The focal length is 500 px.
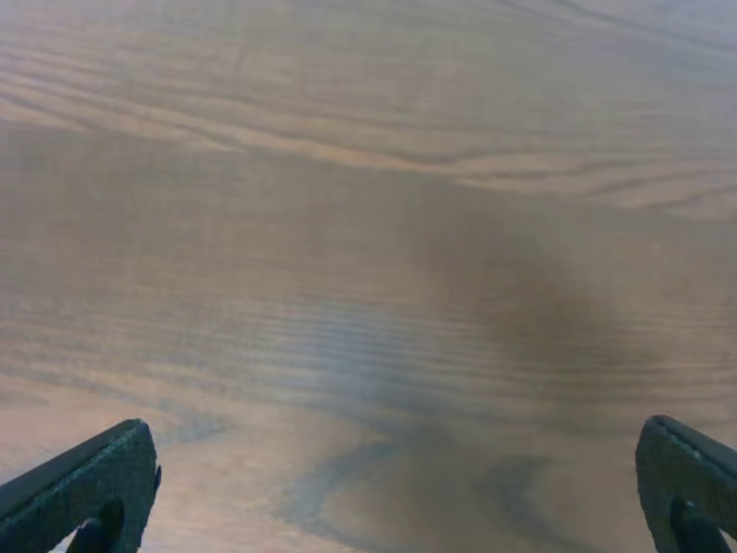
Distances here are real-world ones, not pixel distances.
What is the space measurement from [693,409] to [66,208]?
37.8 cm

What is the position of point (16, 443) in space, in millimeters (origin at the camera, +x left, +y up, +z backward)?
(158, -75, -229)

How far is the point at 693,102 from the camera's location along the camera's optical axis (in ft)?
1.389

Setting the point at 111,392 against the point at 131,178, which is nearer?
the point at 111,392

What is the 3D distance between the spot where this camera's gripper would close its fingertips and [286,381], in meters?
0.169

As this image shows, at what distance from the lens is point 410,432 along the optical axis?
249 millimetres

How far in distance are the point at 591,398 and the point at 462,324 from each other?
80 millimetres

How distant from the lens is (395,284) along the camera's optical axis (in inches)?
11.56

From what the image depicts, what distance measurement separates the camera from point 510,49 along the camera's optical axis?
43.4 cm

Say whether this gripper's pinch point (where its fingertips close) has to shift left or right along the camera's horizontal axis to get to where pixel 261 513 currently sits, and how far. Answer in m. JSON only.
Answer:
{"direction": "left", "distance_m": 0.051}

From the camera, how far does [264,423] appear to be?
24.4 centimetres

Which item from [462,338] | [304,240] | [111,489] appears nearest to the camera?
[111,489]

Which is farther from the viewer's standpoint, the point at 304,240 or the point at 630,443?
the point at 304,240

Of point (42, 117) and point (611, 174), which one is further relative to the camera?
point (611, 174)

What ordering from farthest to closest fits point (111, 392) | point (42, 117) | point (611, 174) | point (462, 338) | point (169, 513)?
point (611, 174) > point (42, 117) > point (462, 338) > point (111, 392) > point (169, 513)

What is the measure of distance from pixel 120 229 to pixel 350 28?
0.855 ft

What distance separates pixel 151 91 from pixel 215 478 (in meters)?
0.272

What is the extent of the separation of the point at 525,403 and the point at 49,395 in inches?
9.31

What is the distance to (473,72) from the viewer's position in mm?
411

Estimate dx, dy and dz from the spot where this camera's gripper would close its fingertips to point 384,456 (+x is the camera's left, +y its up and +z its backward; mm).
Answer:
(-4, -53, -146)

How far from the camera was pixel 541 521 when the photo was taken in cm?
23.2

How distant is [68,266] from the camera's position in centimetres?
27.9

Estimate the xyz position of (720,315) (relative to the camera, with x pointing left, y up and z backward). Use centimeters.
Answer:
(-22.4, -2.5, -30.5)

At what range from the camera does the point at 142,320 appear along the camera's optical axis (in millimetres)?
267

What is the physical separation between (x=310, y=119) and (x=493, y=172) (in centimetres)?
13.7

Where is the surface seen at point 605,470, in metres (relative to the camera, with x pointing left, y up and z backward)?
(-0.121, -0.099, -0.247)

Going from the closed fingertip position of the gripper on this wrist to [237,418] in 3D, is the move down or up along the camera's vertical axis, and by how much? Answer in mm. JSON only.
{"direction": "down", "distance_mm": 34}
